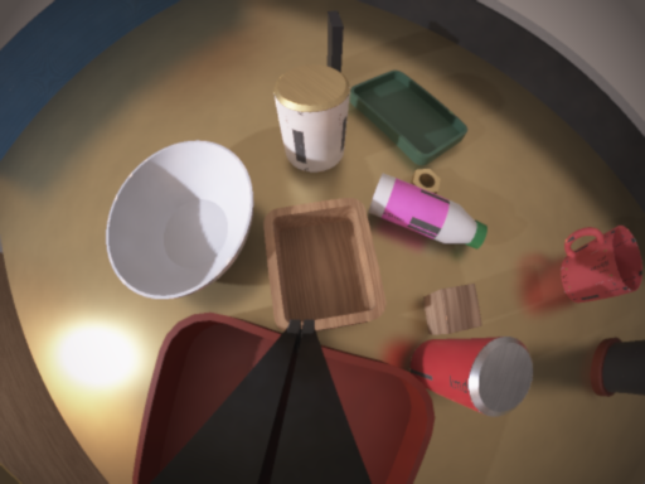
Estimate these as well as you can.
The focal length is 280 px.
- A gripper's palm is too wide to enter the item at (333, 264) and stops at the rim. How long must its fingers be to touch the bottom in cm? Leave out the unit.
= 3.7
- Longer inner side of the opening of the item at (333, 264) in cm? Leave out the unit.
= 10.1
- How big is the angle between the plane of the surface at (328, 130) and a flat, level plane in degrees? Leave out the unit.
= 90
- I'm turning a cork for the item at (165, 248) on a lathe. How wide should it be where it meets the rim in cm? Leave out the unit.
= 16.9
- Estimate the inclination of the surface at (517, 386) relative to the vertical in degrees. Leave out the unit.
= 90
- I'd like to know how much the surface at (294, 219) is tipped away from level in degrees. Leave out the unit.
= 89
